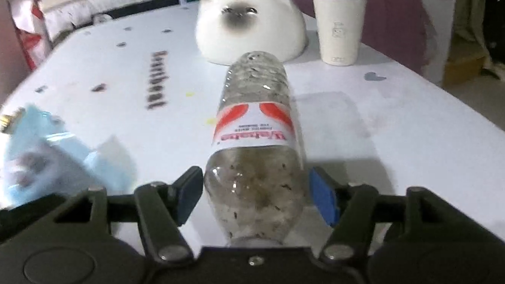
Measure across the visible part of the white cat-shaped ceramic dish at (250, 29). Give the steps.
Physical span ~ 17.2 cm
Opposite edges: (195, 28), (304, 19)
Span in pixels = sqrt((304 - 195)**2 + (28 - 19)**2) = 109 px
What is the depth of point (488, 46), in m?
1.72
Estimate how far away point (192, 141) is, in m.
0.27
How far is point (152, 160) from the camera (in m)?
0.25
